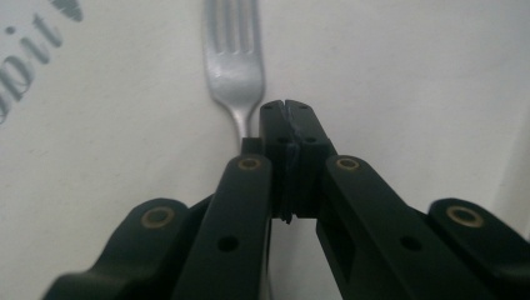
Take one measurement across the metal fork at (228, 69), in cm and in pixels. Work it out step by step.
True span ≈ 2.3 cm
Endpoints: (206, 72), (262, 66)
Span in pixels = sqrt((262 - 206)^2 + (72 - 66)^2) = 56 px
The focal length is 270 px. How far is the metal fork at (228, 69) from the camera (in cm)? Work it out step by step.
Depth = focal length * true span / span in pixels = 270 * 2.3 / 56 = 11.1 cm
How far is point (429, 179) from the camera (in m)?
0.13
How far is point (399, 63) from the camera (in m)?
0.13
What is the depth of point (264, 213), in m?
0.06
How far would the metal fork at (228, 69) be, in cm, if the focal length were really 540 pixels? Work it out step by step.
Depth = focal length * true span / span in pixels = 540 * 2.3 / 56 = 22.2 cm
